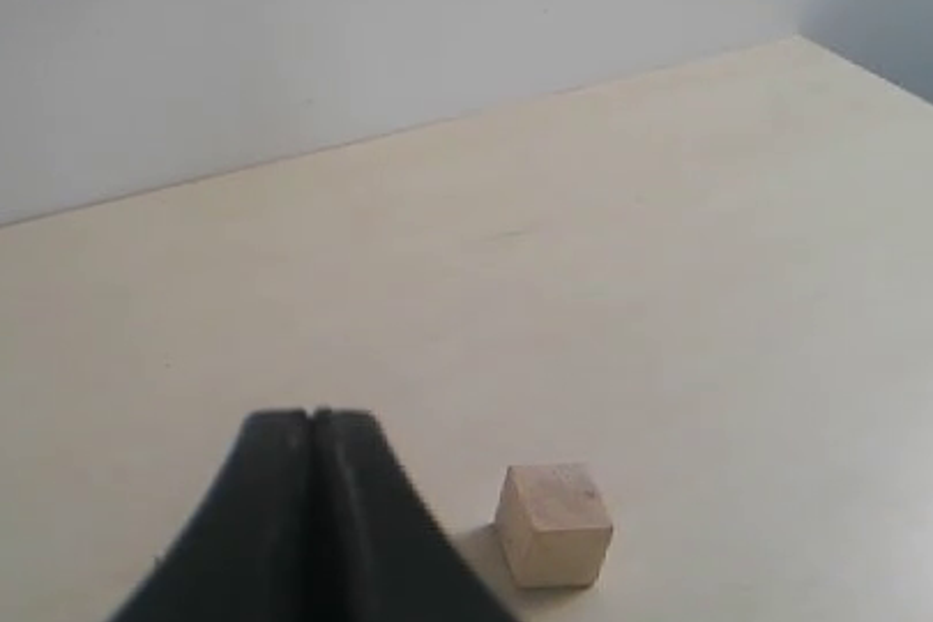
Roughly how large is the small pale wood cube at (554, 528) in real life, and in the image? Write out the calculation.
Actual span ≈ 5.4 cm
Edge pixels: (554, 466), (554, 586)
Apparent span = 586 - 466 = 120 px
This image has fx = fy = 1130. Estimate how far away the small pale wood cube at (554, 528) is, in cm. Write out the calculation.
Depth = focal length · actual span / apparent span = 1130 · 5.4 / 120 = 50.9 cm
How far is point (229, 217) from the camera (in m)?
0.743
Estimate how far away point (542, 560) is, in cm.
51.3
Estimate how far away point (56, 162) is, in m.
0.706
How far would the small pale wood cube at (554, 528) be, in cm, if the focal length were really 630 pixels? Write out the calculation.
Depth = focal length · actual span / apparent span = 630 · 5.4 / 120 = 28.4 cm
